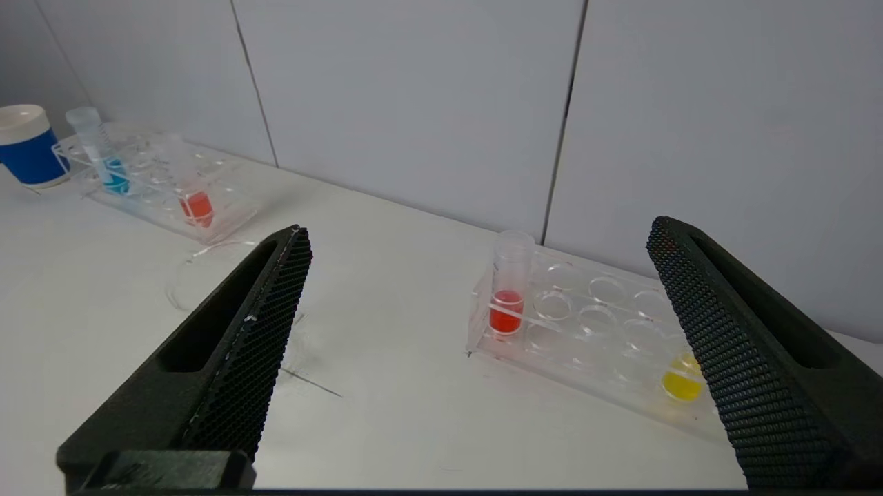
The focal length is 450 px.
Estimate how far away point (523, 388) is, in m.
0.379
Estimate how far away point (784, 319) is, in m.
0.085
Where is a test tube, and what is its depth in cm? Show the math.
Pixel: (513, 246)
Opposite edges: (492, 281), (528, 287)
Size in the image = √((528 - 492)² + (287 - 281)²) = 36 px
Physical size ≈ 2.9 cm
Depth = focal length · physical size / size in the image = 450 · 2.9 / 36 = 36.2 cm
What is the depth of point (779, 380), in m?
0.074
